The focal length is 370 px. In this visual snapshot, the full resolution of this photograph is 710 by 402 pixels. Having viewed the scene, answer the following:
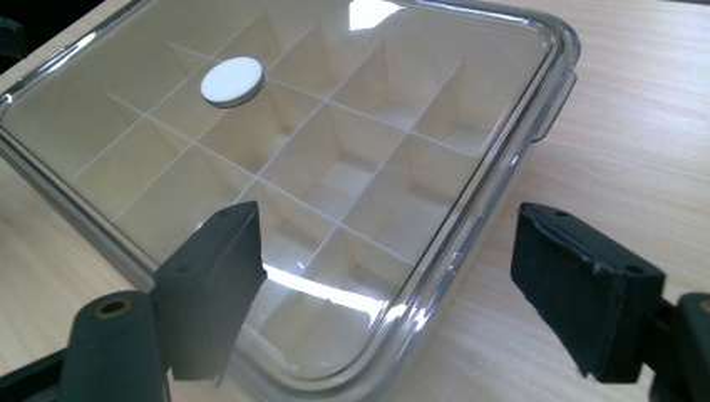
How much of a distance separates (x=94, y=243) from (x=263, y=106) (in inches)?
5.39

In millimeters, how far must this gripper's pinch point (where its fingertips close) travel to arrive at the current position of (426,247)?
18

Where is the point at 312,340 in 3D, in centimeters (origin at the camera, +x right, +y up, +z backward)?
(-2.3, -7.6, -19.7)

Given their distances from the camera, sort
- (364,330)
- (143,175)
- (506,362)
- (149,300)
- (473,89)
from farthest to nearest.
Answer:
(143,175), (473,89), (364,330), (506,362), (149,300)

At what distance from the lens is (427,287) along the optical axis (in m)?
0.115

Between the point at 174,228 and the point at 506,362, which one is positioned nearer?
the point at 506,362

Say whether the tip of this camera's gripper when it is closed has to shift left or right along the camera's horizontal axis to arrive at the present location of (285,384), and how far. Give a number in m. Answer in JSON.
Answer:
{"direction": "left", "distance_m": 0.030}

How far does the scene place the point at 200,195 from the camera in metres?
0.237

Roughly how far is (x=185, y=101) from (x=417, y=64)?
0.545 feet

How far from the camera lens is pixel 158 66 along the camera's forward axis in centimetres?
28.9

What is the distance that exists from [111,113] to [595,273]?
0.315 m

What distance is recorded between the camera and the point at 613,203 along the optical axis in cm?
20.2

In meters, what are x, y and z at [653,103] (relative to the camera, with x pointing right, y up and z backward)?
(0.192, 0.062, -0.231)

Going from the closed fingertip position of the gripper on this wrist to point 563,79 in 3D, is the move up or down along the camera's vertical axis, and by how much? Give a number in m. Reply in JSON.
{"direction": "up", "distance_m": 0.057}

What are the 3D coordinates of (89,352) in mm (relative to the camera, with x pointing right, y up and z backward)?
(-38, -22, -52)

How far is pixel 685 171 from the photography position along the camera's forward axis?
0.667 ft

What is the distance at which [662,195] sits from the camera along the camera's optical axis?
7.84 inches

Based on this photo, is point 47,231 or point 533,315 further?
point 47,231

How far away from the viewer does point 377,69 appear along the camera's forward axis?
9.60 inches

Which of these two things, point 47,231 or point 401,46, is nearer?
point 401,46

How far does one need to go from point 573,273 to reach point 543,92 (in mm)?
98

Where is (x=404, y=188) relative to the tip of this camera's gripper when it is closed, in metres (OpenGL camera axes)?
(0.021, 0.014, -0.107)

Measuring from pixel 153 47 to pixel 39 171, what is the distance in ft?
0.482

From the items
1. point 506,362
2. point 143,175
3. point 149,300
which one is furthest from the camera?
point 143,175

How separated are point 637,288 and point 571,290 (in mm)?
13

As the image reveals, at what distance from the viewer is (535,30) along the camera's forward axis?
0.178 m

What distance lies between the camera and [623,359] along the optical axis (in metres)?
0.068
